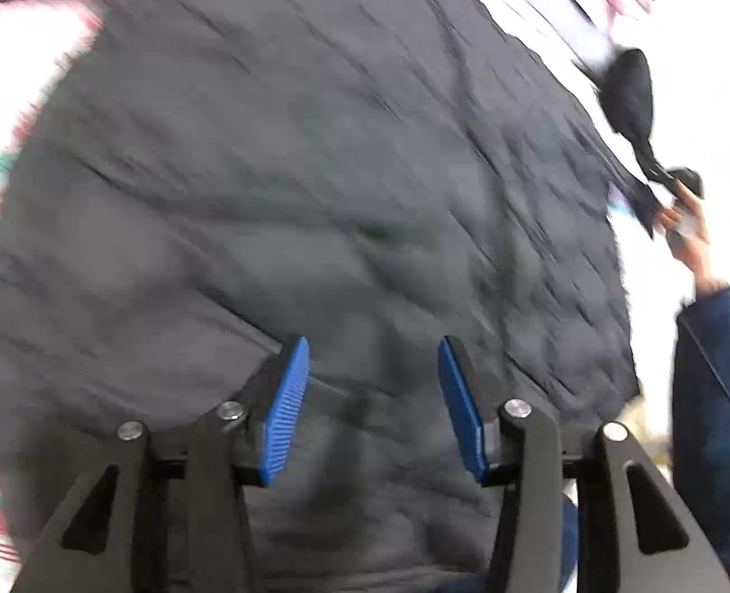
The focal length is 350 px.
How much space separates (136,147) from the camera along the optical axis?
0.118 metres

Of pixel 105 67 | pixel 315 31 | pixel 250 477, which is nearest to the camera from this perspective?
pixel 250 477

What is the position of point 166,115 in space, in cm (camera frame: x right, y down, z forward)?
(-9.3, -8.0, 12.4)

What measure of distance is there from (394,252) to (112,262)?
134 millimetres

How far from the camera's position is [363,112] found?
183mm

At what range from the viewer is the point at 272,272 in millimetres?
146

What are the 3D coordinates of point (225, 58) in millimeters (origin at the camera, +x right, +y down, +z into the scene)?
(-76, -124, 141)

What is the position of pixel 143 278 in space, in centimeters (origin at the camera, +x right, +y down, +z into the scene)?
(-8.8, -0.5, 11.8)

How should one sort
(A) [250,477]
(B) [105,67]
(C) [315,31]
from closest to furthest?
(A) [250,477]
(B) [105,67]
(C) [315,31]

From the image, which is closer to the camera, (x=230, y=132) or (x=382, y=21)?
(x=230, y=132)

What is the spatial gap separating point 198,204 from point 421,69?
19.3 cm

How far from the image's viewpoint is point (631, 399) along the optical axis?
29.2 cm

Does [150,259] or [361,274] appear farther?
[361,274]

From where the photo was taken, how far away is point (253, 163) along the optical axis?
0.146 metres

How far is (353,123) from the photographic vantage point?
17.8 centimetres

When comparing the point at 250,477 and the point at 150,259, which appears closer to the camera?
the point at 250,477

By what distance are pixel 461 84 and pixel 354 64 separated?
0.336 ft

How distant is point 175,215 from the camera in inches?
5.05

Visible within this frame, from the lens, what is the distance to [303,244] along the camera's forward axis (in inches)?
6.16

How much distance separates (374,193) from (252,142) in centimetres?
6.8

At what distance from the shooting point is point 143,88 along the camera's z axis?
0.117 metres

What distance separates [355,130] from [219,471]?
177 mm
